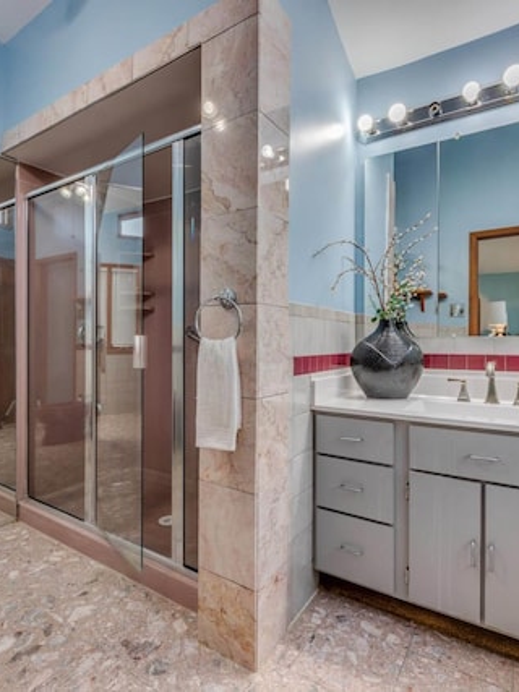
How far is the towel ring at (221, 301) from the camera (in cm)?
132.1
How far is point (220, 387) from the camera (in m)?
1.310
